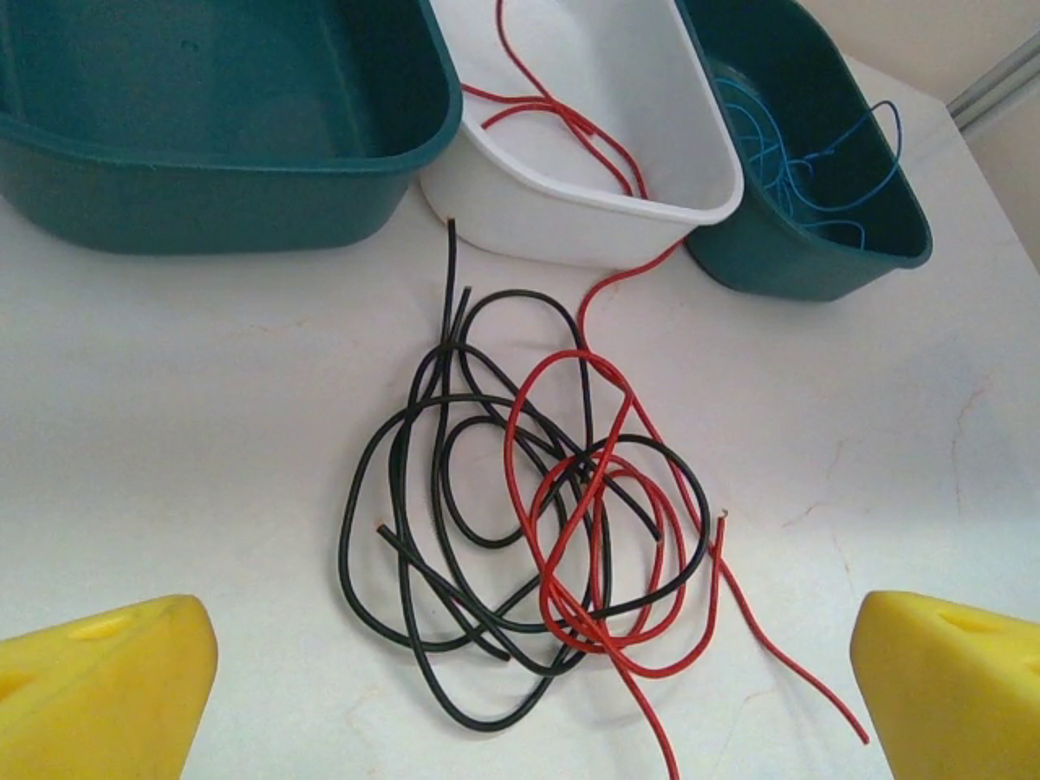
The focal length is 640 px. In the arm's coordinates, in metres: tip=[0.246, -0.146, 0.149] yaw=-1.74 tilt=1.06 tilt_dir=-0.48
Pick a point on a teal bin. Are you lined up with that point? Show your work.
Teal bin: pixel (186, 125)
Spot straight below the gripper: (326, 697)
Error right in the image ≈ -0.089 m
Error up in the image ≈ 0.207 m
Image right, in the arm's axes = (cos(yaw), sin(yaw)) = (cos(-1.74), sin(-1.74)) = (-0.168, -0.986)
Image up, in the arm's axes = (-sin(yaw), cos(yaw)) = (0.986, -0.168)
Move = error right × image right + error up × image up = -0.089 × (-0.168, -0.986) + 0.207 × (0.986, -0.168) = (0.219, 0.053) m
New position = tip + move = (0.246, -0.146) + (0.219, 0.053) = (0.465, -0.093) m
Distance to move = √(0.219² + 0.053²) = 0.225 m
Lined up (within 0.02 m)? 0.225 ≥ 0.02, so no
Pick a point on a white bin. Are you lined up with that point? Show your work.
White bin: pixel (525, 194)
Spot straight below the gripper: (326, 697)
Error right in the image ≈ 0.043 m
Error up in the image ≈ 0.184 m
Image right, in the arm's axes = (cos(yaw), sin(yaw)) = (cos(-1.74), sin(-1.74)) = (-0.168, -0.986)
Image up, in the arm's axes = (-sin(yaw), cos(yaw)) = (0.986, -0.168)
Move = error right × image right + error up × image up = 0.043 × (-0.168, -0.986) + 0.184 × (0.986, -0.168) = (0.174, -0.073) m
New position = tip + move = (0.246, -0.146) + (0.174, -0.073) = (0.420, -0.219) m
Distance to move = √(0.174² + (-0.073)²) = 0.189 m
Lined up (within 0.02 m)? 0.189 ≥ 0.02, so no
